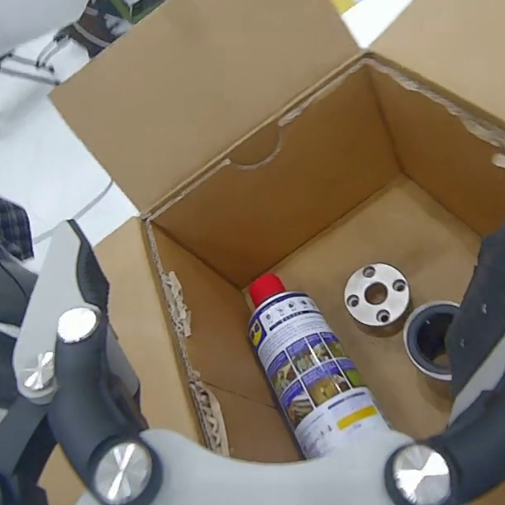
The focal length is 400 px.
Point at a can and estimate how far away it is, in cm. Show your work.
Location: (314, 369)
Opposite edges: (267, 379), (341, 342)
Apparent size = sqrt((341 - 267)^2 + (379 - 342)^2) = 83 px
True size ≈ 6.3 cm
Distance from the camera = focal length * true size / apparent size = 400 * 6.3 / 83 = 30.4 cm
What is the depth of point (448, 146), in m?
0.29
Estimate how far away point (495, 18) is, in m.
0.25
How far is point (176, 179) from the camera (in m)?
0.33
